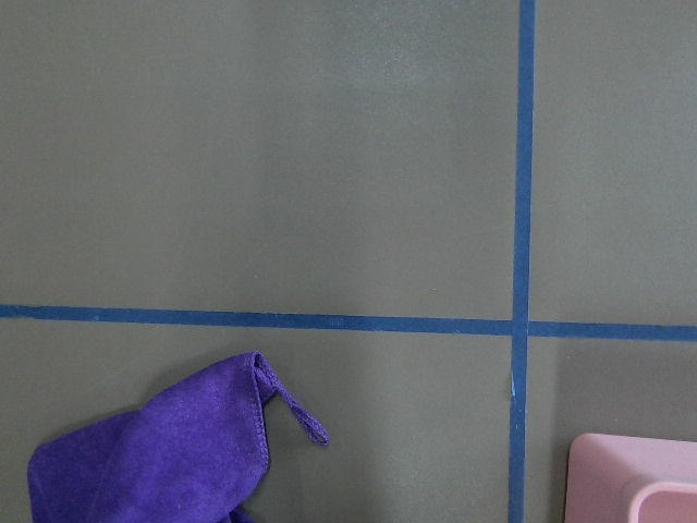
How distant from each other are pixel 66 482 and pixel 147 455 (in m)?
0.083

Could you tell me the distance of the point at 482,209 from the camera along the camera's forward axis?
33.4 cm

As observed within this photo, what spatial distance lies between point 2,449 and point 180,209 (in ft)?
0.709

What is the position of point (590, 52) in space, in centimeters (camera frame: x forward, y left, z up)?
(33.1, -15.9, 13.6)

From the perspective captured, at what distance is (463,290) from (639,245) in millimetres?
117

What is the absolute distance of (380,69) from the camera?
0.341 m

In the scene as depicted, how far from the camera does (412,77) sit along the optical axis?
1.114ft

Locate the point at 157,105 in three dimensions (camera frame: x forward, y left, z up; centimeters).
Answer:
(35.3, 13.5, 10.8)

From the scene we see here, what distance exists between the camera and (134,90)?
354 millimetres

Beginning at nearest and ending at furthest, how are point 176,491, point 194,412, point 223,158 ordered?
point 176,491 → point 194,412 → point 223,158

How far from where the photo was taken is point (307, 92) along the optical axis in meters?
0.345

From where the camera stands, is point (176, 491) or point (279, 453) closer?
point (176, 491)

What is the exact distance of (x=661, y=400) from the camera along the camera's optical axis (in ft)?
1.063

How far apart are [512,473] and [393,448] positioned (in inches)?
3.11

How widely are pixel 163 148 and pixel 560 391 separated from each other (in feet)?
1.031

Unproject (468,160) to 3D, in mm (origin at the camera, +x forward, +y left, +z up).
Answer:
(336, -79, 66)

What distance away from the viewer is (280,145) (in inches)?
13.61

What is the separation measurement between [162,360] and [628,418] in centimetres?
31.4

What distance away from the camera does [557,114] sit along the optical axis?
1.089ft

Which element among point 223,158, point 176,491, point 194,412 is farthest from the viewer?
point 223,158

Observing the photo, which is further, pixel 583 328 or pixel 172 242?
pixel 172 242

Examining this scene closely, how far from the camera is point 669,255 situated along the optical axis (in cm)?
32.5
